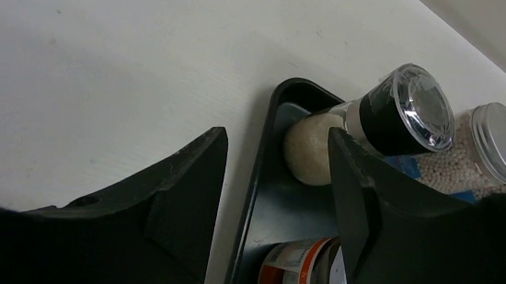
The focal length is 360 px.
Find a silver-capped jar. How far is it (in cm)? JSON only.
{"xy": [488, 156], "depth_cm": 24.2}
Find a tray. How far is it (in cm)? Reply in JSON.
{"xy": [285, 210], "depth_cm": 30.0}
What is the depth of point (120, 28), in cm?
27.4
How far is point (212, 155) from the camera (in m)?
0.123
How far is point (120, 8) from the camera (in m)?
0.280
